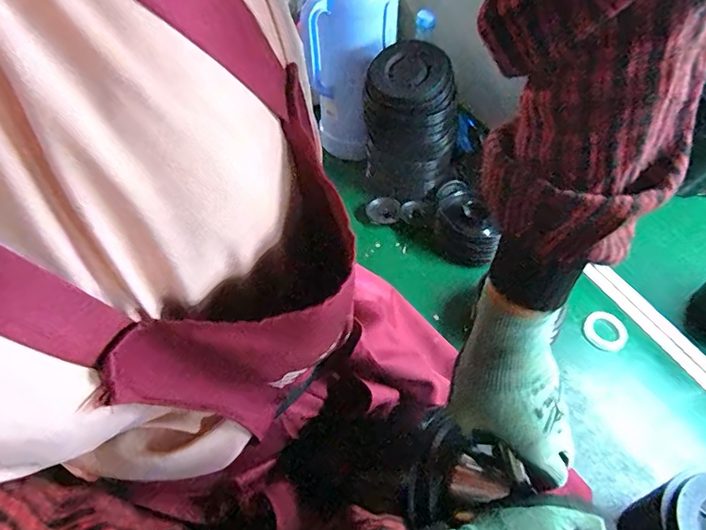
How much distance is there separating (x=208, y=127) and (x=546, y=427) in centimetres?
27.0

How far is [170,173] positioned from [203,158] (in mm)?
13

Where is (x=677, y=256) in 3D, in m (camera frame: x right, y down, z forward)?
(0.544, -0.014, 0.760)

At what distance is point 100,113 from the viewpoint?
0.161 m

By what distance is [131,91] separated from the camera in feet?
0.529

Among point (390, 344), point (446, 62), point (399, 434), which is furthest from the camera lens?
point (446, 62)

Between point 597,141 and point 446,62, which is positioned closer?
point 597,141

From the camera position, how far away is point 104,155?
6.60 inches

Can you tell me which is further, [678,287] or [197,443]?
[678,287]

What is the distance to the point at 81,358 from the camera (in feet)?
0.662

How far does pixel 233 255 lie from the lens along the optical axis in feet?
0.697

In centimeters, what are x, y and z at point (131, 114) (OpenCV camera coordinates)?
(-7.2, -4.9, 16.4)

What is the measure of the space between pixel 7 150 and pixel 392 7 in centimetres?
68.4

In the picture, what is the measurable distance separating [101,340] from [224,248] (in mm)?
61

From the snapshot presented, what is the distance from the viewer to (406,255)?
746 millimetres

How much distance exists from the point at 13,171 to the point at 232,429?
0.233m

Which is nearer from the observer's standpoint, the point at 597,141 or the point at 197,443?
the point at 597,141

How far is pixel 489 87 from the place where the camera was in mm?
823

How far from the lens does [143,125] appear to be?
0.167m

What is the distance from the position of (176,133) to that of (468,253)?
59.7 cm

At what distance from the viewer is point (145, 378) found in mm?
222

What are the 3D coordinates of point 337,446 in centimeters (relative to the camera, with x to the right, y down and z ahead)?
(-1.3, 16.4, 43.0)

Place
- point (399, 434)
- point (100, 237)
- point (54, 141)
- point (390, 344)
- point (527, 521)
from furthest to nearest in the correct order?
point (390, 344), point (399, 434), point (527, 521), point (100, 237), point (54, 141)
